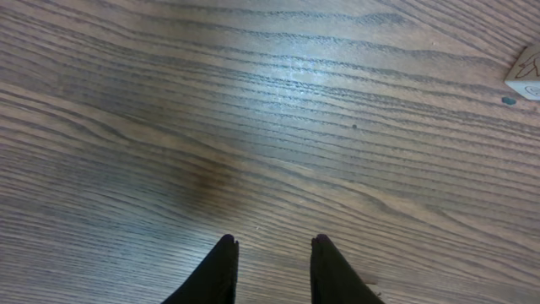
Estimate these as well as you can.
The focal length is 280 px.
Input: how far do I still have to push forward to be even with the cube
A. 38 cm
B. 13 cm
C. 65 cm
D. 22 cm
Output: B.
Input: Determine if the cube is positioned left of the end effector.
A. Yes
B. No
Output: B.
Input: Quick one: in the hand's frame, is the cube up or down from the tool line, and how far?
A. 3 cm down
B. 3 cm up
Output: B.
